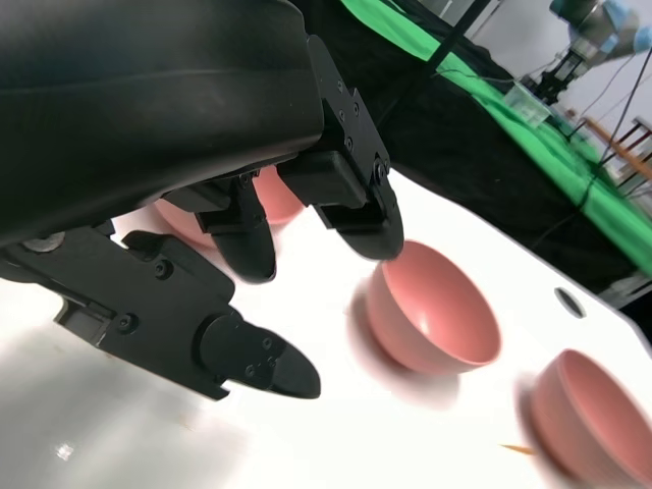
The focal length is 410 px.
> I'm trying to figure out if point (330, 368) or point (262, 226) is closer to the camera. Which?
point (262, 226)
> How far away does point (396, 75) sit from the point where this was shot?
about 892 mm
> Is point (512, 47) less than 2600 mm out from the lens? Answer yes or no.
yes
